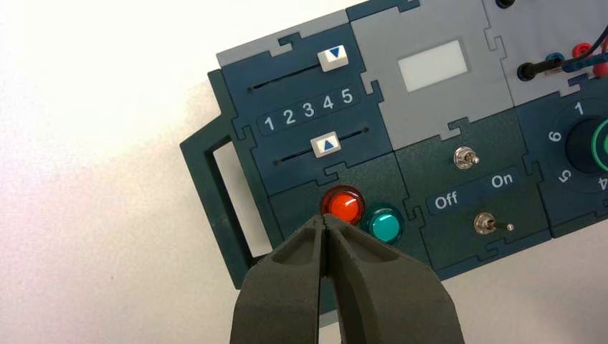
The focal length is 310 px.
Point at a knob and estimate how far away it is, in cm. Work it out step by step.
Pixel: (588, 136)
Edge pixels: (586, 119), (586, 173)
Span in the image = 173 − 119 = 54 px
Real span ≈ 4.0 cm
Distance from the camera = focal length × real span / span in the image = 310 × 4.0 / 54 = 23.0 cm
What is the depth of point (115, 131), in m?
0.318
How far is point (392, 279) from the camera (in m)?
0.067
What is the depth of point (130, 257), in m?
0.326
